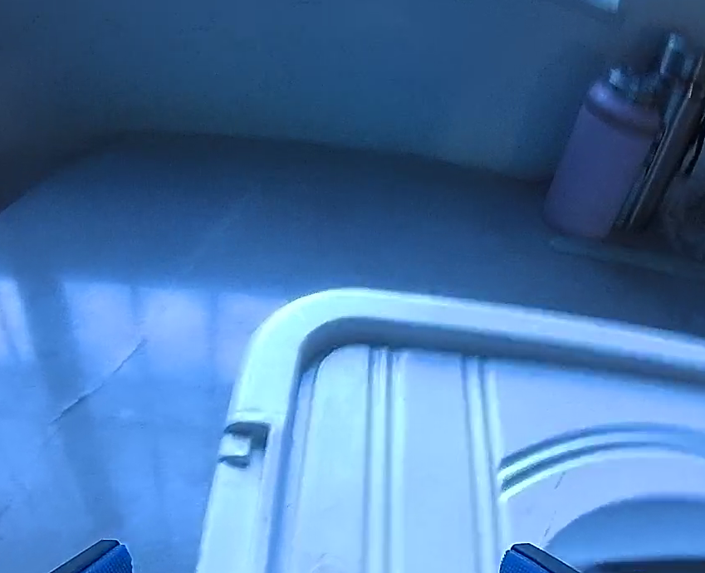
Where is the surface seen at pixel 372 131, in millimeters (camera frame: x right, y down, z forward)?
(23, -174, 684)

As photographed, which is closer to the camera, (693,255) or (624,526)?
(624,526)

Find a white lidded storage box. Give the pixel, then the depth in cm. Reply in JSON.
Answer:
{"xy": [536, 491], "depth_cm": 19.2}

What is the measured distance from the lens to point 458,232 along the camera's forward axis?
608mm

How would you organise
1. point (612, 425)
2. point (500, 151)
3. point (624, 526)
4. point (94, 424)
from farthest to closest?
point (500, 151) > point (94, 424) > point (612, 425) > point (624, 526)

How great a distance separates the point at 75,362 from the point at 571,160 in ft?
1.630

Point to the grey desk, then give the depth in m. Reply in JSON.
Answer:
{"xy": [63, 357], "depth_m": 0.419}

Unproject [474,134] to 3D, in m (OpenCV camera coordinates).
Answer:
(0.137, -0.174, 0.685)

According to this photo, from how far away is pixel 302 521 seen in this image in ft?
0.572

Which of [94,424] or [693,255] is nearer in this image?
[94,424]

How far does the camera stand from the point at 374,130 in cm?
68.4

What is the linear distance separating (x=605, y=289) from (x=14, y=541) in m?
0.549

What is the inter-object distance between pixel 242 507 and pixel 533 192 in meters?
0.606

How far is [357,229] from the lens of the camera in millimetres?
586

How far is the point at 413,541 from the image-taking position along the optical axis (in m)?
0.174

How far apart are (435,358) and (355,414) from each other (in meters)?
0.042

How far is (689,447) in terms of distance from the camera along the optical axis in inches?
8.42

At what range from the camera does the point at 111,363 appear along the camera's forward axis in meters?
0.421

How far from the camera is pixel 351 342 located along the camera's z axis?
9.05 inches
